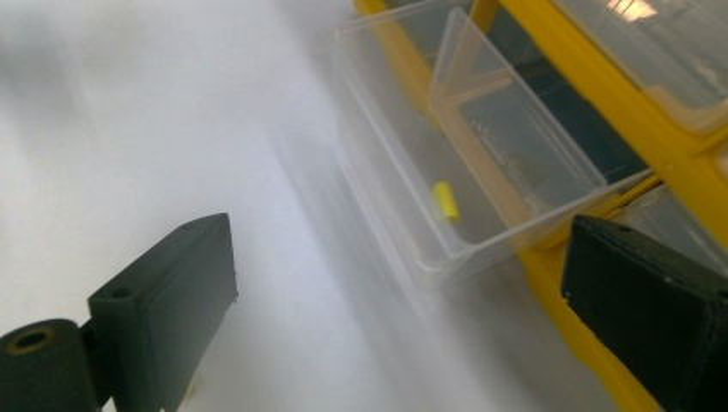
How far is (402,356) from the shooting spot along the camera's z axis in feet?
0.676

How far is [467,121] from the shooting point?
0.727 feet

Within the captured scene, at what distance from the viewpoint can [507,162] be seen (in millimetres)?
210

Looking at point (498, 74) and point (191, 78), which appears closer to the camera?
point (498, 74)

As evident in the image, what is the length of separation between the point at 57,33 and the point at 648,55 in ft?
1.274

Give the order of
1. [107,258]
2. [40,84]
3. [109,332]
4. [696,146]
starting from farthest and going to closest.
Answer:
1. [40,84]
2. [107,258]
3. [696,146]
4. [109,332]

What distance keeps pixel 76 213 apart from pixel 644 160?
0.983 ft

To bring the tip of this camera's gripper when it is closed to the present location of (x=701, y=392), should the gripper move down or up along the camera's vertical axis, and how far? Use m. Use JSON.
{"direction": "down", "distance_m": 0.024}

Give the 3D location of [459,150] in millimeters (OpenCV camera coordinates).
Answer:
(61, -35, 238)

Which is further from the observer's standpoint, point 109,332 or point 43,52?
point 43,52

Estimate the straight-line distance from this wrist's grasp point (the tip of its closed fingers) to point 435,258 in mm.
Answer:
26

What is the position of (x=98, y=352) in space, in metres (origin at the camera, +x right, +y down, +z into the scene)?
(-0.043, 0.024, 0.060)

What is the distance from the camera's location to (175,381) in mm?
67

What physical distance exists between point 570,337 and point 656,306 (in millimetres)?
163

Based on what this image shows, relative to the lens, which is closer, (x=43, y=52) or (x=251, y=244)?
(x=251, y=244)

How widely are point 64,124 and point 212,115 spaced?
0.328ft

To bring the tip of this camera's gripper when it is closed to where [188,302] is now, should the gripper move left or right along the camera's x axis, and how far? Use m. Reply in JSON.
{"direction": "left", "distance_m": 0.043}

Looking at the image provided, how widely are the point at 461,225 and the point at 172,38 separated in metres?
0.269

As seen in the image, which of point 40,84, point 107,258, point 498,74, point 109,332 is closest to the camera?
point 109,332

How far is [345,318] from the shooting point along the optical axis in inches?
8.39

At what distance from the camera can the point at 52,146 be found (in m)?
0.249

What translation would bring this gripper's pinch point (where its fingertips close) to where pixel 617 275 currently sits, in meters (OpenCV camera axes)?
(0.042, 0.007, -0.039)

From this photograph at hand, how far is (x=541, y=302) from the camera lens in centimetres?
21.9

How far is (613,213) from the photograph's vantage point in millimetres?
161

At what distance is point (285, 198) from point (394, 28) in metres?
0.122

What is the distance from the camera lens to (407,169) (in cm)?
13.7

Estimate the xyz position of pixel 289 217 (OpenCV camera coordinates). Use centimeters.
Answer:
(-4.7, 0.8, 23.8)
